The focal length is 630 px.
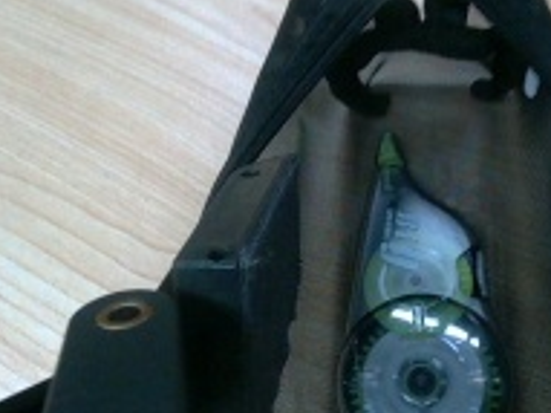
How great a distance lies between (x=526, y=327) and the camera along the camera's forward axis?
0.574ft

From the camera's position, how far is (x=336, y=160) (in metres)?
0.212

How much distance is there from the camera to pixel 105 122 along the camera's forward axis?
246mm

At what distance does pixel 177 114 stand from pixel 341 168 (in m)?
0.068

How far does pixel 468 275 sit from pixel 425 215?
2.3 centimetres

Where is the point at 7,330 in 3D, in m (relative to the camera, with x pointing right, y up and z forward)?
(-0.086, -0.040, 0.224)

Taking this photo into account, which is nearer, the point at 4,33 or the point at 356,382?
the point at 356,382

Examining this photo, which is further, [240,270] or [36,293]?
[36,293]

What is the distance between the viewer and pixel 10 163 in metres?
0.250

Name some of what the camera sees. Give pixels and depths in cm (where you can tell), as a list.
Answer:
- open black pouch (442,50)
- correction tape roller (419,333): 16.5 cm

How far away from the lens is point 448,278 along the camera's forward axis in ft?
0.566

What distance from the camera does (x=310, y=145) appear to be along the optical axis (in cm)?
21.7

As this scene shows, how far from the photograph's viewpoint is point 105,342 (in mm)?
69

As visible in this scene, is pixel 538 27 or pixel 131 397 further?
pixel 538 27

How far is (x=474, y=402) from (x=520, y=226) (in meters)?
0.058

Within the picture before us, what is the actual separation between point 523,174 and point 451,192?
0.024 m

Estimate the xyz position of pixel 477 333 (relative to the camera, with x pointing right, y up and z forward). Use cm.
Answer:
(5.4, -3.4, 16.2)

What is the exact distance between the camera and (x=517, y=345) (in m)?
0.174
